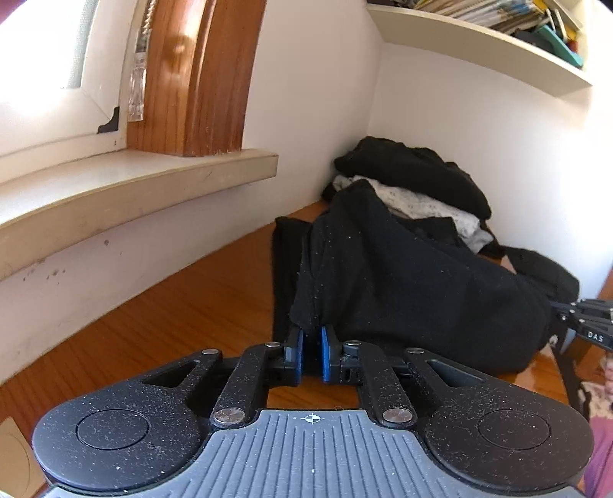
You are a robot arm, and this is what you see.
Question: What's the range from the camera to pixel (397, 78)?
(A) 34.3 cm
(B) 18.0 cm
(C) 65.5 cm
Answer: (C)

Question: How far are pixel (394, 193) and pixel (328, 44) from each other?
(A) 29.4 cm
(B) 55.7 cm
Answer: (A)

Question: Compute the norm of the vector from pixel (348, 481) to pixel (430, 138).
(A) 81.4 cm
(B) 51.5 cm
Answer: (A)

Question: Pixel (397, 78) and pixel (226, 43): distance?
(A) 64.0 cm
(B) 97.7 cm
Answer: (A)

Question: How far does the camera sit from pixel (226, 43)?
(A) 13.2 cm
(B) 18.9 cm
Answer: (B)

Question: Could you estimate how far pixel (394, 193) is from the camera?
(A) 34.0 cm
(B) 50.8 cm
(C) 22.8 cm
Answer: (B)

Question: What's the distance from my viewpoint to pixel (430, 138)?
(A) 69.1 cm
(B) 37.2 cm
Answer: (A)

